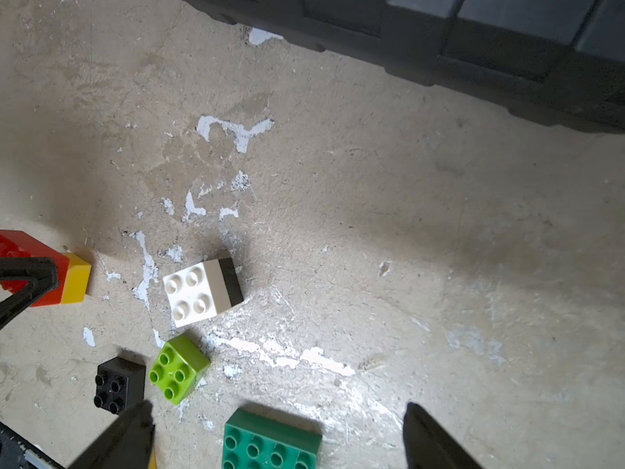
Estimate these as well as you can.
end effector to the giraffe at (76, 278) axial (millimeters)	156
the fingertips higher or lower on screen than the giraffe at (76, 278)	lower
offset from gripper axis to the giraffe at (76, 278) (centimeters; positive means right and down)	(-16, 5)
